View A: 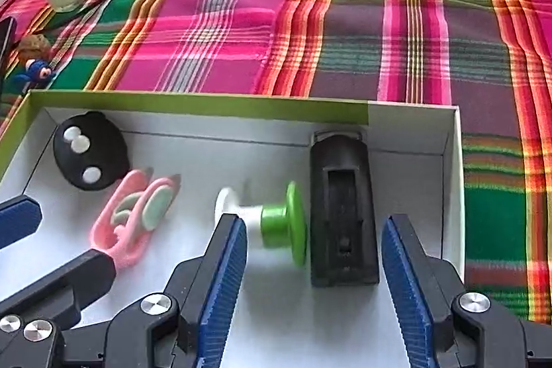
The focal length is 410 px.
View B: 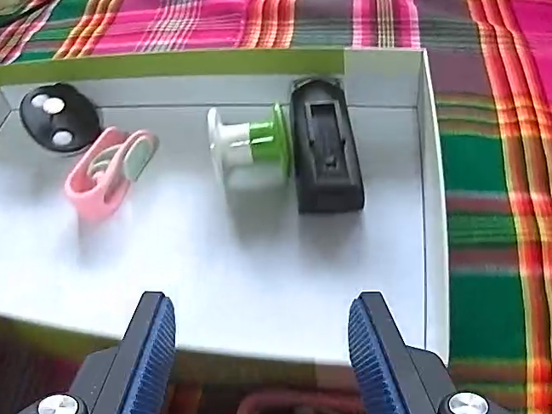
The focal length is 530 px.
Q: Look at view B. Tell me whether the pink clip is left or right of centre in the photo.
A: left
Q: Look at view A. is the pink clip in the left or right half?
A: left
